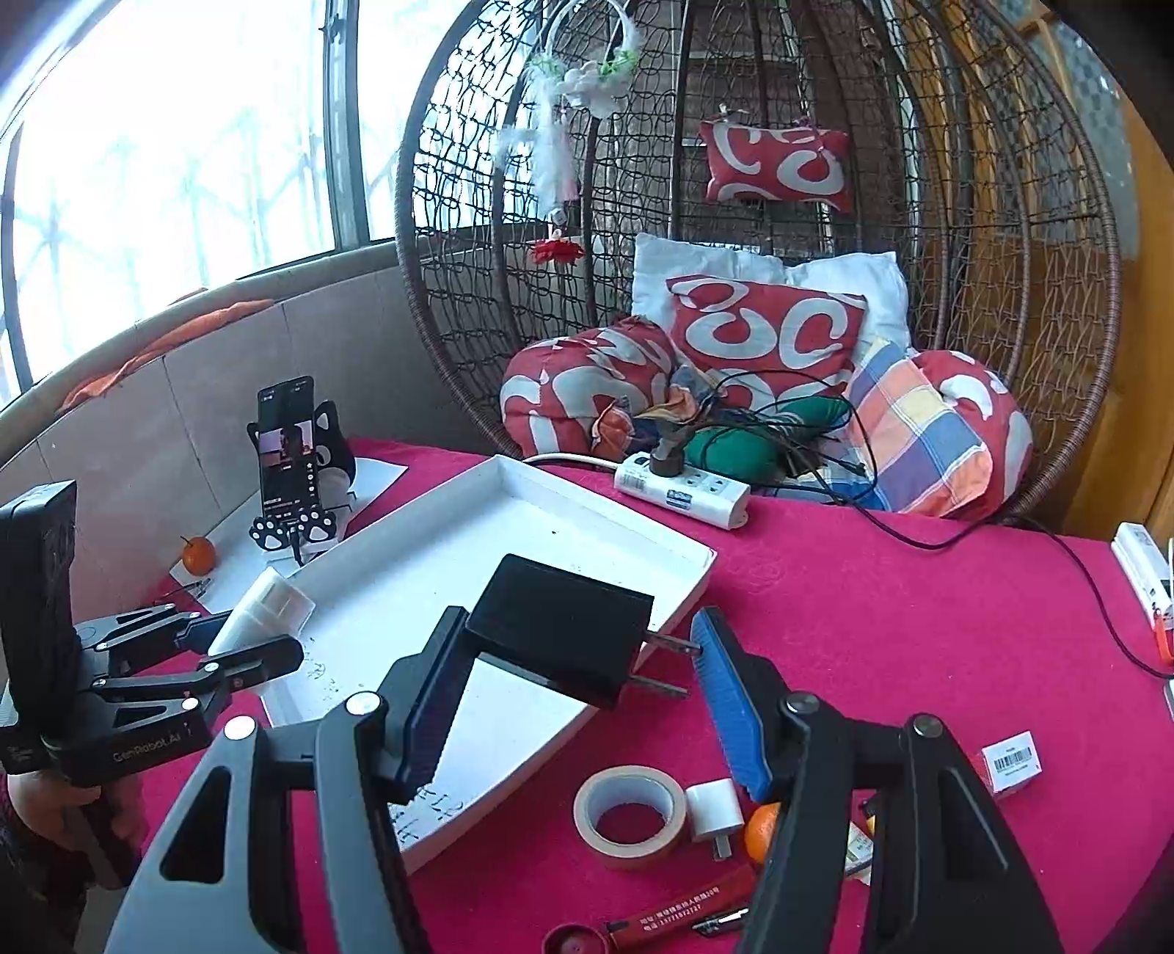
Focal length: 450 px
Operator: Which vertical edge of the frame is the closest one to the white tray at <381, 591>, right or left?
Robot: Left.
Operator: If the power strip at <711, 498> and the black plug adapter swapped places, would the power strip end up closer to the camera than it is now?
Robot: Yes.
